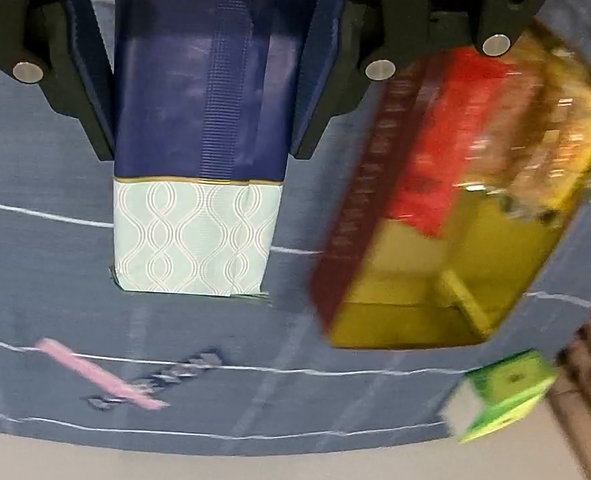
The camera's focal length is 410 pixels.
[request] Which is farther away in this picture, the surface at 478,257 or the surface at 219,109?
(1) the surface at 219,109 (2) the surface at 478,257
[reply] (2)
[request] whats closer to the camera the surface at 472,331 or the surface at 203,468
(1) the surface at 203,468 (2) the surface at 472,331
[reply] (2)
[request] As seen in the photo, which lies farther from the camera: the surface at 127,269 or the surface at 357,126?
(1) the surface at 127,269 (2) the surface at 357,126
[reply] (2)
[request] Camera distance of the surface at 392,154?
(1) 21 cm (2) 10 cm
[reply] (1)
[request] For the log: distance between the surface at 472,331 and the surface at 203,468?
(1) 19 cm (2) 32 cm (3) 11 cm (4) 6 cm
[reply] (2)
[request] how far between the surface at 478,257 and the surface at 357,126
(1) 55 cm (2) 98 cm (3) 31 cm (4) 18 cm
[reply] (4)
